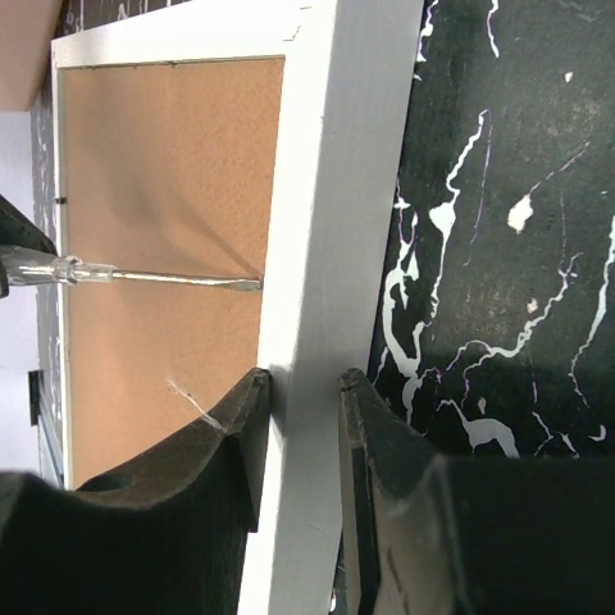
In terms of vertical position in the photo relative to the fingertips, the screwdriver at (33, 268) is further up.
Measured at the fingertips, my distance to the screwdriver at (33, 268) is 10.7 cm.
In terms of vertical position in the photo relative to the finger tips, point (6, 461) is further down.
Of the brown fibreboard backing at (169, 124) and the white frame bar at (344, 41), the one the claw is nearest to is the white frame bar.
